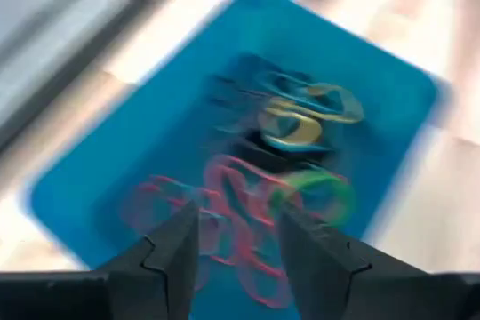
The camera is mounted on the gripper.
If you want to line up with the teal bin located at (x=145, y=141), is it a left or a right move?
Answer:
To reach the teal bin, the hand has to go left.
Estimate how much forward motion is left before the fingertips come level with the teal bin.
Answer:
Along the tool axis, the teal bin sits beyond the tool tip by 0.148 m.
